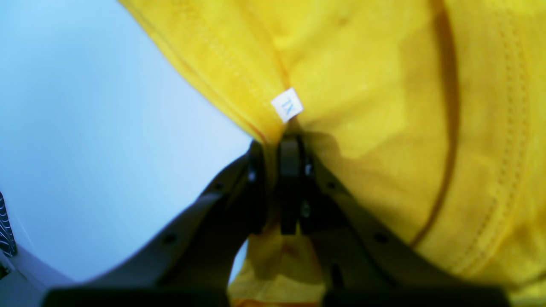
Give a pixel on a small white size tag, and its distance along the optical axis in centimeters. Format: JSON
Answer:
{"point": [288, 105], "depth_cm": 11}
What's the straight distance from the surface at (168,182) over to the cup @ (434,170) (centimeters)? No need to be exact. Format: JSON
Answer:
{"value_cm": null}
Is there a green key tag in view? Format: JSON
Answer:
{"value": false}
